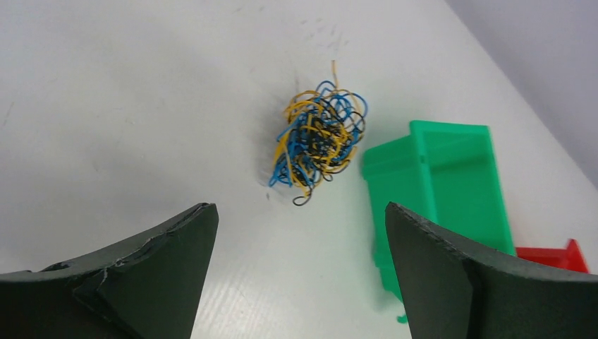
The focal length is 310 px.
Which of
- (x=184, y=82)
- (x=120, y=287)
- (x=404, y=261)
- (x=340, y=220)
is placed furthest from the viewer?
(x=340, y=220)

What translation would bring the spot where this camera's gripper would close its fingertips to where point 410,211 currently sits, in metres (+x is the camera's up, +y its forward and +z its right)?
(0.002, -0.022, 0.046)

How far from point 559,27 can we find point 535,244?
337 millimetres

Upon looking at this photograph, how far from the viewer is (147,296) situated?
3.35 inches

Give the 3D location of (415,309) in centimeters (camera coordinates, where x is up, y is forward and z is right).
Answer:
(-4.9, 11.0, 4.1)

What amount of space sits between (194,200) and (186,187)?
1.2 centimetres

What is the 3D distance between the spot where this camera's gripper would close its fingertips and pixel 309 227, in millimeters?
139

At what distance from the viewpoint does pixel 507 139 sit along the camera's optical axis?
1.632ft

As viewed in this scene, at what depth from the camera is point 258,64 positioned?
292 millimetres

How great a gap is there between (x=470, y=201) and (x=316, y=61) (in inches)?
8.90

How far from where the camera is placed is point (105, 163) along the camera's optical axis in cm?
21.5

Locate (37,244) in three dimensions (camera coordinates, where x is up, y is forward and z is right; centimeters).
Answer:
(-4.4, 18.8, -16.6)

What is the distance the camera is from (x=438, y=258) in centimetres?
9.1

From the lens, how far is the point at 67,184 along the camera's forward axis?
0.202 meters

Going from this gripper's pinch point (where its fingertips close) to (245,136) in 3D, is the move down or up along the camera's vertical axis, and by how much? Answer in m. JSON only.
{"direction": "up", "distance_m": 0.051}

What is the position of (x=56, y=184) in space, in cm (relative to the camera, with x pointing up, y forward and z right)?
(-0.7, 19.9, -16.2)

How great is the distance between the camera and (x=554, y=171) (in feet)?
1.842

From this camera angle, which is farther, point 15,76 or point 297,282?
point 297,282

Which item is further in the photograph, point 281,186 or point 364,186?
point 364,186

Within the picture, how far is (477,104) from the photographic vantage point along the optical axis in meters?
0.472

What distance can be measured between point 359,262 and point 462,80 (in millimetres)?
338

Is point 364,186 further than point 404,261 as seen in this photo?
Yes

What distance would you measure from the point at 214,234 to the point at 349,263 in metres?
0.186

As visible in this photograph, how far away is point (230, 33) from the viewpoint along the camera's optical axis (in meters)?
0.283

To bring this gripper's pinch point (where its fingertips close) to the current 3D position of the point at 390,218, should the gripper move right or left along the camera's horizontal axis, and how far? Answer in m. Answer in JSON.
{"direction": "right", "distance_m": 0.042}

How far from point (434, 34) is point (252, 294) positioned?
43.3 cm

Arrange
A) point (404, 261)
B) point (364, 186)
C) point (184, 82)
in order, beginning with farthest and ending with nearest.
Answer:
1. point (364, 186)
2. point (184, 82)
3. point (404, 261)
